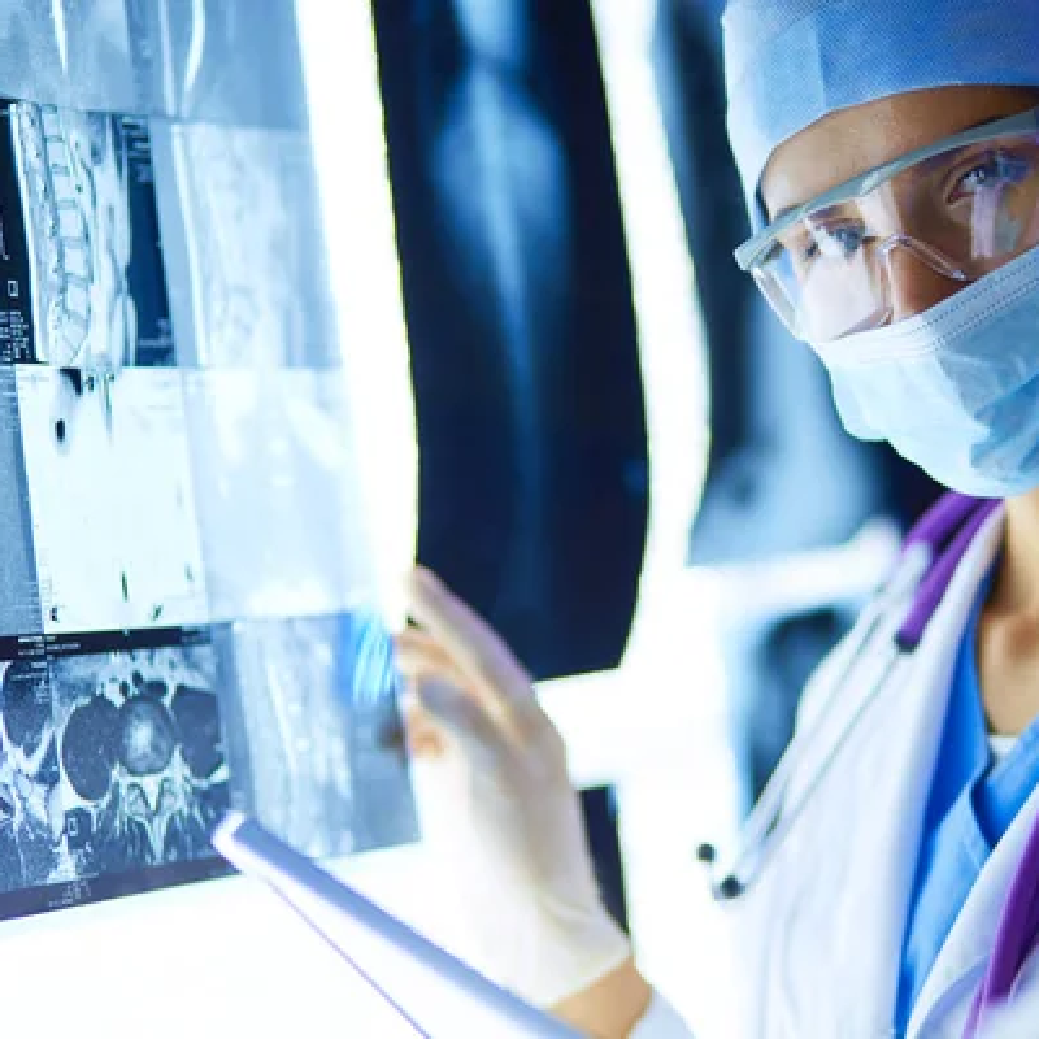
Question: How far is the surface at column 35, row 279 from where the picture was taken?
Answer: The depth is 87.9 cm.

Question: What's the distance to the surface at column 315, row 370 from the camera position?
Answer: 96.8 cm from the camera.

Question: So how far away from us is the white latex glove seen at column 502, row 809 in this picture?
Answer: Estimated at 100.7 cm.

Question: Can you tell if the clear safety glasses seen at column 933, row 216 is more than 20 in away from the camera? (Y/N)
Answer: Y.

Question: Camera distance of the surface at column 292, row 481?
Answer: The camera is 95.7 cm from the surface at column 292, row 481.

